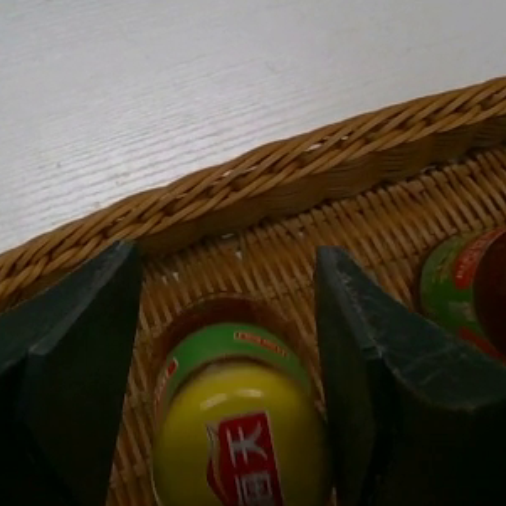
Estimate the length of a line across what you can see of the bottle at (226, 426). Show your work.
Real size ≈ 3.0 cm
Edge pixels: (155, 426), (323, 426)
Size in pixels = 323 - 155 = 168 px
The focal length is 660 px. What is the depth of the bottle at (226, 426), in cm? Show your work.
Distance = focal length · real size / size in pixels = 660 · 3.0 / 168 = 11.8 cm
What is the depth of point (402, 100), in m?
0.34
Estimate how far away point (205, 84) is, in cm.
33.5
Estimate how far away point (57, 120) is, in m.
0.33
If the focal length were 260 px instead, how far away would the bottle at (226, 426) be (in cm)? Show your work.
Distance = focal length · real size / size in pixels = 260 · 3.0 / 168 = 4.6 cm
